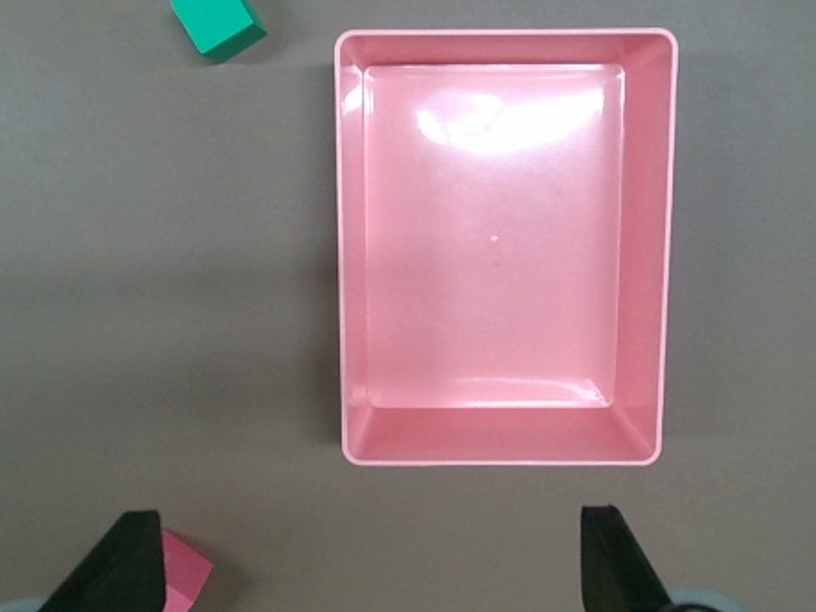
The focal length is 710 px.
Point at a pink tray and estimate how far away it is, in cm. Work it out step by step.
Location: (662, 238)
Opposite edges: (506, 32), (506, 464)
Span in pixels = 464 − 32 = 432 px
Actual span ≈ 32.2 cm
Depth = focal length × actual span / span in pixels = 710 × 32.2 / 432 = 52.9 cm
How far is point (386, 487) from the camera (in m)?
0.648
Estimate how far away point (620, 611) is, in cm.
11.9
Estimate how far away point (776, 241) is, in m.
0.609
